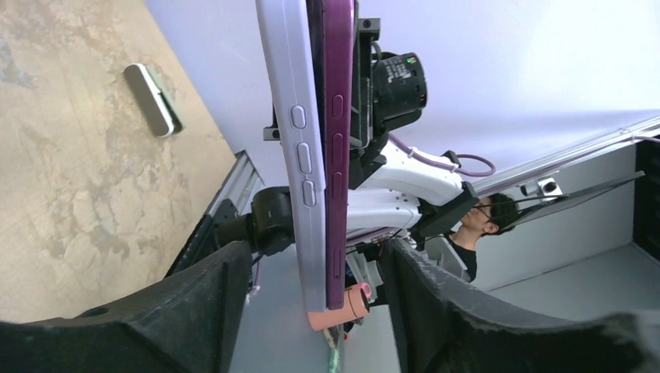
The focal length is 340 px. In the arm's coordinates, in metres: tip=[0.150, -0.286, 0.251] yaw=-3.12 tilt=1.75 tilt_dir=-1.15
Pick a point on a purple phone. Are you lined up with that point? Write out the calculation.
Purple phone: pixel (338, 140)
Going straight down, the gripper lands: left of the image
Gap right in the image ≈ -0.044 m (as if seen from straight overhead; perspective puts the point's pixel right of the landing spot)
Gap up in the image ≈ -0.018 m
Image right, in the arm's axes = (cos(yaw), sin(yaw)) = (cos(-3.12), sin(-3.12)) = (-1.000, -0.022)
Image up, in the arm's axes = (-sin(yaw), cos(yaw)) = (0.022, -1.000)
Move = gap right × image right + gap up × image up = -0.044 × (-1.000, -0.022) + (-0.018) × (0.022, -1.000) = (0.044, 0.019) m
Goal = tip + move = (0.150, -0.286) + (0.044, 0.019) = (0.194, -0.267) m
Distance to move = √(0.044² + 0.019²) = 0.048 m
Lined up (within 0.02 m)? 0.048 ≥ 0.02, so no
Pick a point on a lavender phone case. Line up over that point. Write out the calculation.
Lavender phone case: pixel (300, 155)
Going straight down, the gripper lands: left of the image
Gap right in the image ≈ -0.045 m (as if seen from straight overhead; perspective puts the point's pixel right of the landing spot)
Gap up in the image ≈ -0.022 m
Image right, in the arm's axes = (cos(yaw), sin(yaw)) = (cos(-3.12), sin(-3.12)) = (-1.000, -0.022)
Image up, in the arm's axes = (-sin(yaw), cos(yaw)) = (0.022, -1.000)
Move = gap right × image right + gap up × image up = -0.045 × (-1.000, -0.022) + (-0.022) × (0.022, -1.000) = (0.045, 0.023) m
Goal = tip + move = (0.150, -0.286) + (0.045, 0.023) = (0.195, -0.263) m
Distance to move = √(0.045² + 0.023²) = 0.051 m
Lined up to begin with (within 0.02 m)? 0.051 ≥ 0.02, so no
